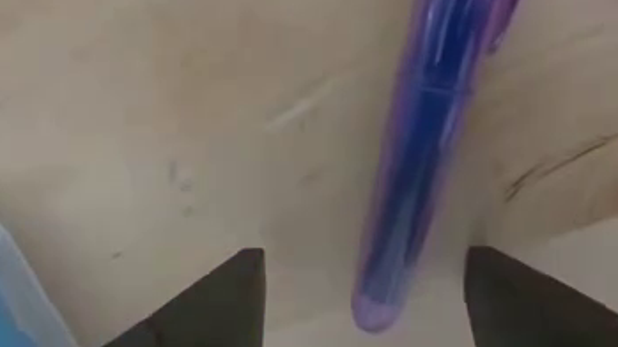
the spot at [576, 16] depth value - 0.09 m.
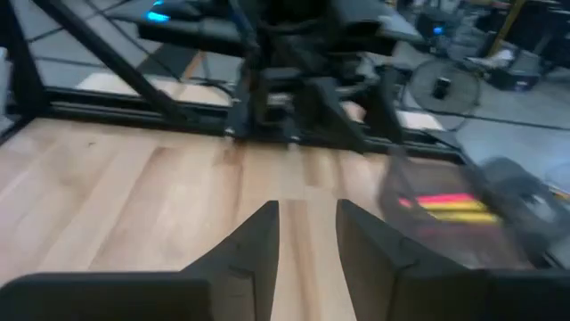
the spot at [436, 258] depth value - 0.06 m.
